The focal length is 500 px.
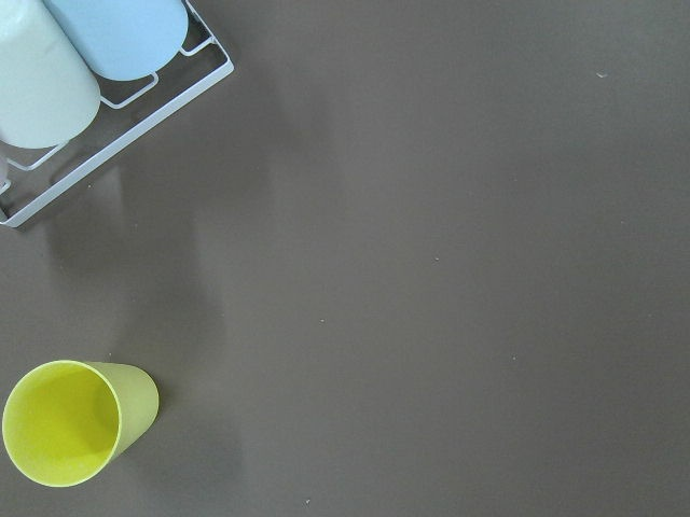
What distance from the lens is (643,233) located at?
387mm

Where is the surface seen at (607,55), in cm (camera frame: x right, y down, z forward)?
(21.2, -16.7, 40.4)

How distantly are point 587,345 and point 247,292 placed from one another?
263 millimetres

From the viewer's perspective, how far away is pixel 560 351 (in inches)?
14.92

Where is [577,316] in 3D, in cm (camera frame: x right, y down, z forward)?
(17.6, 4.2, 38.2)

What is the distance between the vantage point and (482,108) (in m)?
0.404

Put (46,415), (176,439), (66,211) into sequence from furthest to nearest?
1. (66,211)
2. (176,439)
3. (46,415)

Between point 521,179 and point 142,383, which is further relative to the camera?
point 521,179

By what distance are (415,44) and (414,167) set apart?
104 mm

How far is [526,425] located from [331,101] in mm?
295

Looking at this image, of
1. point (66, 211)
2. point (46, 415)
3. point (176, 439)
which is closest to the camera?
point (46, 415)

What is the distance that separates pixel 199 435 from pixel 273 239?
0.528ft

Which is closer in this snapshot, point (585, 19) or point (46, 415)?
point (46, 415)

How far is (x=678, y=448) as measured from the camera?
0.367m

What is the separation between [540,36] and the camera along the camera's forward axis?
40.8 cm

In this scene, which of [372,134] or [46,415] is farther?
[372,134]

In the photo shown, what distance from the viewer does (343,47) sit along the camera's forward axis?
415 millimetres

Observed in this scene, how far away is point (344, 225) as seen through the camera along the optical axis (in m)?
0.398

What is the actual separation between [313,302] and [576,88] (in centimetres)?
27.1

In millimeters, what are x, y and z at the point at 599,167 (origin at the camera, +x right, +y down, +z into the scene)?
(200, -74, 394)

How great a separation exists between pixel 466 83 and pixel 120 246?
12.17 inches

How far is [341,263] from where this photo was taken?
394mm

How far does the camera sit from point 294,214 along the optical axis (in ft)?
1.314
